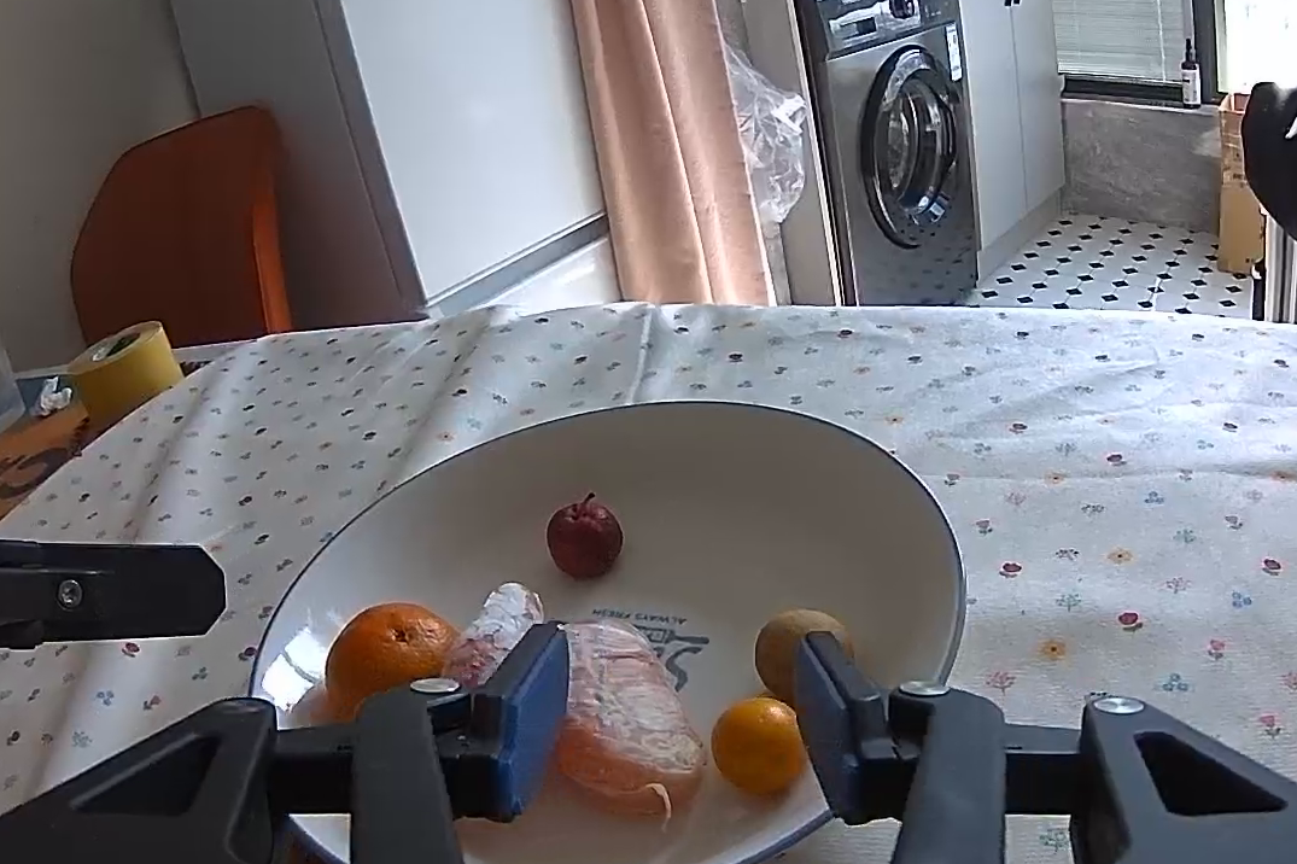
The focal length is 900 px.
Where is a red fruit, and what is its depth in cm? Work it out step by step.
Pixel: (580, 536)
Opposite edges: (568, 505), (602, 573)
Size in pixels = sqrt((602 - 568)^2 + (573 - 505)^2) = 76 px
Actual size: about 2.6 cm
Depth = focal length * actual size / size in pixels = 900 * 2.6 / 76 = 30.8 cm
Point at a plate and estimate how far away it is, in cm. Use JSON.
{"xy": [748, 513], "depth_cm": 30.9}
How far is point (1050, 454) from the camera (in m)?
0.329
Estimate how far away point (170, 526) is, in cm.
38.9
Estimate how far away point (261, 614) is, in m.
0.335
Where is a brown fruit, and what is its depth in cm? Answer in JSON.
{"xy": [769, 666], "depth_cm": 23.9}
